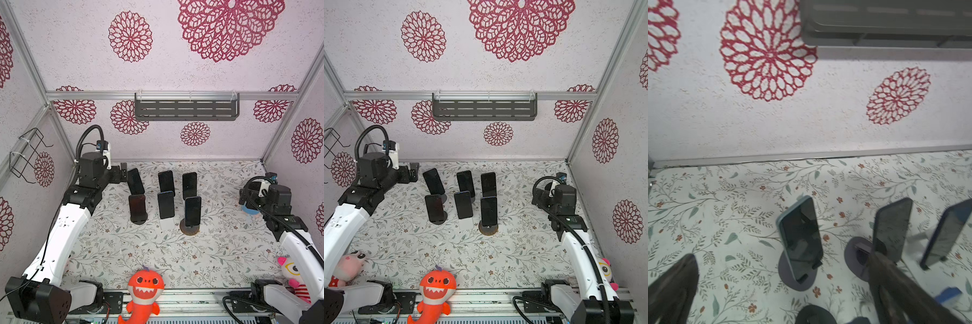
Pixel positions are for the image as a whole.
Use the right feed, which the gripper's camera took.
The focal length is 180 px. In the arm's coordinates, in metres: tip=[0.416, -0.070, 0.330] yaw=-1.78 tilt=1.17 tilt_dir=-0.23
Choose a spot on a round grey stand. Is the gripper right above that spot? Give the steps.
Round grey stand: pixel (783, 268)
Spot straight below the gripper: (777, 308)
Offset right in the image ≈ 0.011 m
Offset up in the image ≈ 0.064 m
Image right, in the arm's axes = (cos(yaw), sin(yaw)) = (cos(-1.78), sin(-1.78)) = (-0.208, -0.978)
Image up, in the arm's axes = (-sin(yaw), cos(yaw)) = (0.978, -0.208)
Move = offset right × image right + offset up × image up = 0.011 × (-0.208, -0.978) + 0.064 × (0.978, -0.208) = (0.060, -0.024) m
Target = tip + move = (0.416, -0.070) + (0.060, -0.024) = (0.476, -0.094) m
Distance to move = √(0.060² + (-0.024)²) = 0.065 m
Lined up (within 0.02 m)? 0.065 ≥ 0.02, so no
